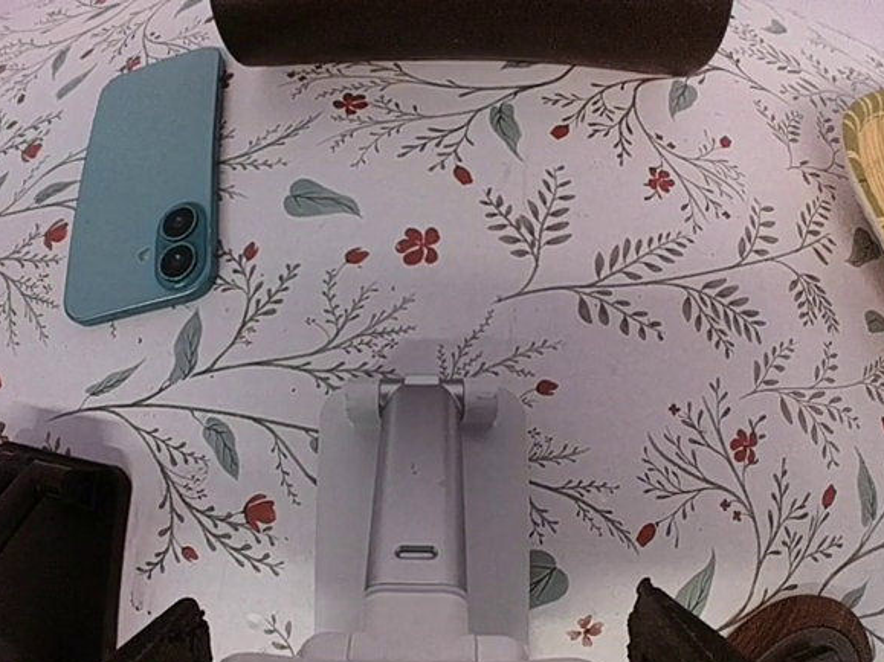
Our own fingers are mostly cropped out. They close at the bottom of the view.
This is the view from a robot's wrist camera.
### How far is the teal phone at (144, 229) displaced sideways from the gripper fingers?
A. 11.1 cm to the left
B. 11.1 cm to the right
A. 11.1 cm to the left

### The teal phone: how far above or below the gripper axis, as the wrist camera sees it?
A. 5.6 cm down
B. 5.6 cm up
B. 5.6 cm up

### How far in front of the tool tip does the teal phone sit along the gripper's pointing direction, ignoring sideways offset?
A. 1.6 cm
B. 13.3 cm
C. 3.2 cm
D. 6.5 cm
B. 13.3 cm

